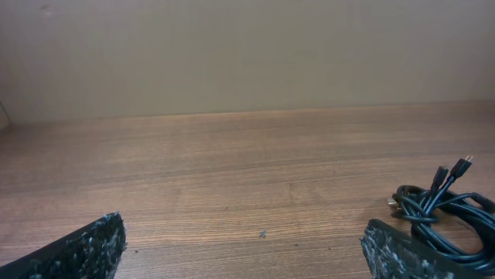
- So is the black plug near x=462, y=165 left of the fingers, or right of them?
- right
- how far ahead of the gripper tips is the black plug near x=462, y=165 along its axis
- about 0.165 meters
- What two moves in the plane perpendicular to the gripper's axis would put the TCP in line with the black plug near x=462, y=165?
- right: 0.239 meters, then down: 0.074 meters
